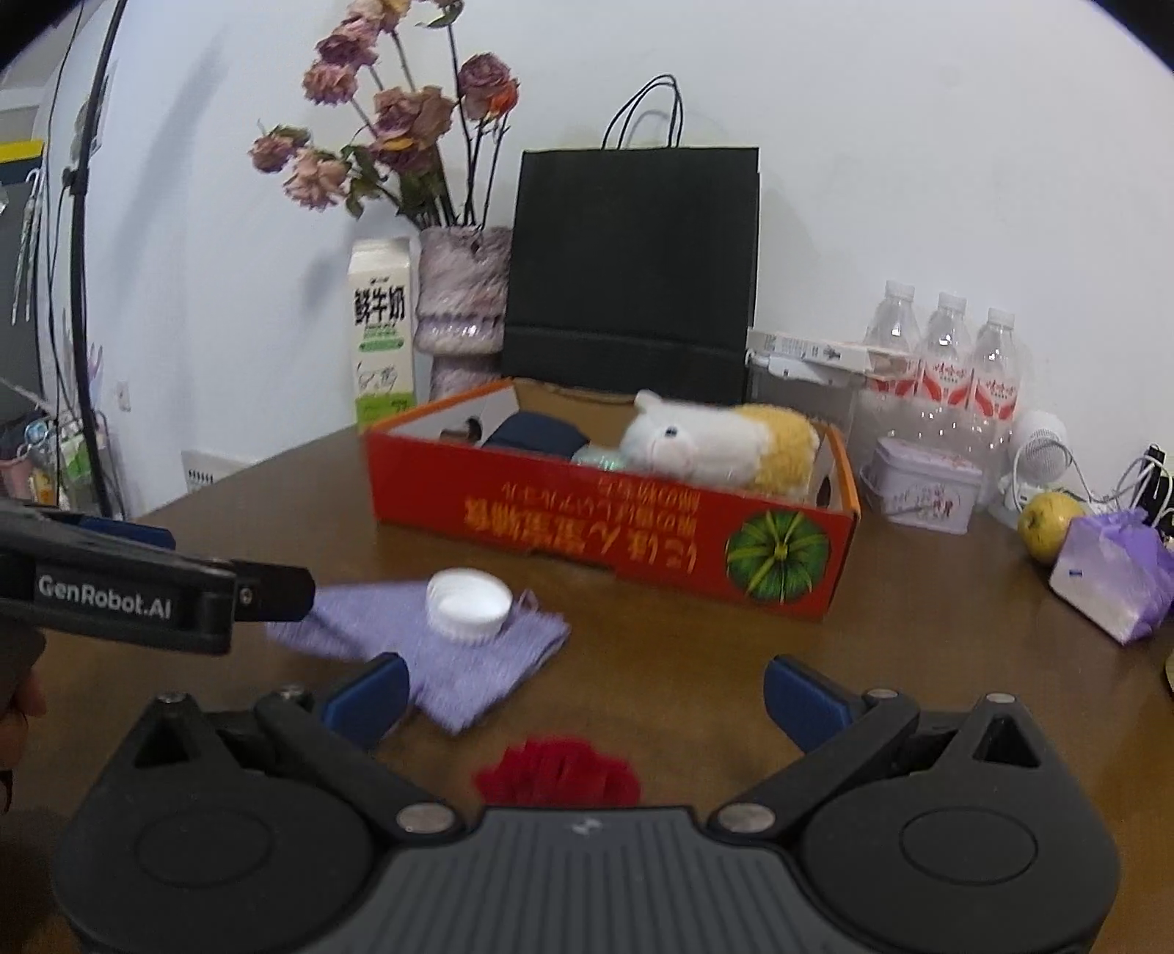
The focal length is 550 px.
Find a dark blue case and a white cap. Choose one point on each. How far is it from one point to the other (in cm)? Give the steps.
Dark blue case: at (531, 434), depth ≈ 42.4 cm
White cap: at (467, 602), depth ≈ 25.6 cm
Offset in the image plane ≈ 11.1 cm
Depth offset = 42.4 − 25.6 = 16.8 cm
Total distance = √(offset in the image plane² + depth offset²) = √(11.1² + 16.8²) = 20.1 cm
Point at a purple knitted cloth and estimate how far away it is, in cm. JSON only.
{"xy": [469, 652], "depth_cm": 24.4}
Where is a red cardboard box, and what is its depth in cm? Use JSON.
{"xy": [608, 529], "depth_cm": 32.5}
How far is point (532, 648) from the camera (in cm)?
25.6
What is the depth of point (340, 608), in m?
0.234
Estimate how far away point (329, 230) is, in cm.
70.3
